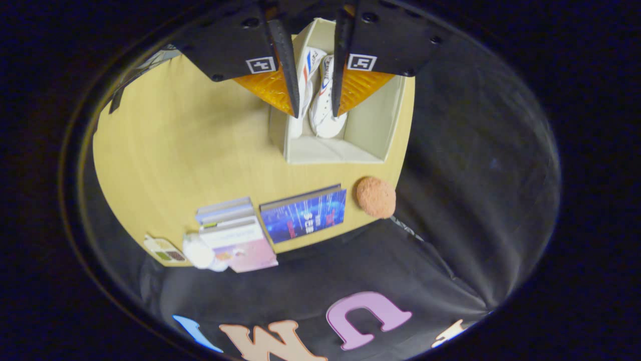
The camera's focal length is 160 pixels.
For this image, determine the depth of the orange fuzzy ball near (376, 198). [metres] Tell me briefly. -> Roughly 0.502 m from the viewpoint.
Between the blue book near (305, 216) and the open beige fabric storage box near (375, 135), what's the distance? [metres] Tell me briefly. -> Estimated: 0.329 m.
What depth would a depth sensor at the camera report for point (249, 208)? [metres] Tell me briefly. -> Looks like 0.389 m.
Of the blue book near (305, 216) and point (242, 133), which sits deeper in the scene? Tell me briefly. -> I think the blue book near (305, 216).
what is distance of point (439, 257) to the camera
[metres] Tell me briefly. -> Estimated at 0.525 m.
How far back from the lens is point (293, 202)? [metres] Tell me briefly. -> Around 0.446 m.
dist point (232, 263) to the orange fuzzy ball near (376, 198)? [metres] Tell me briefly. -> Straight line: 0.531 m.
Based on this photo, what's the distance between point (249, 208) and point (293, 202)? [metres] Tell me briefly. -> roughly 0.124 m
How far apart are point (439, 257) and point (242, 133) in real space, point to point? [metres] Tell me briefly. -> Looks like 0.986 m.
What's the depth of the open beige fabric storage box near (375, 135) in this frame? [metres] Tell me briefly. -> 0.326 m or so.
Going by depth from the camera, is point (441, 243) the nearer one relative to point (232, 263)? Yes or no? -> no
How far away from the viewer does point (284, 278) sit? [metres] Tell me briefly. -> Point (284, 278) sits about 0.543 m away.
